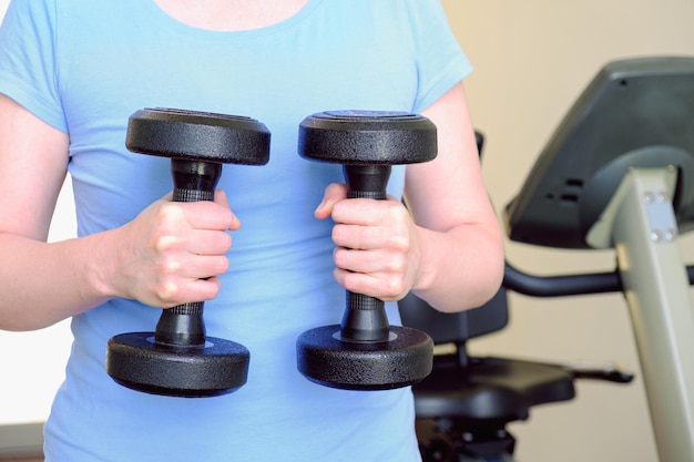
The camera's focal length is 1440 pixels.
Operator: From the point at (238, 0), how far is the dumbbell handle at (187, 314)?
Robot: About 27.6 centimetres
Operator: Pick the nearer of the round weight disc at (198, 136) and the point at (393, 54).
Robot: The round weight disc at (198, 136)
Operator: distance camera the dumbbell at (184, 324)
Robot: About 106.1 centimetres
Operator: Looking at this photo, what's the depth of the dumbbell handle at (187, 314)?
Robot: About 106.2 centimetres
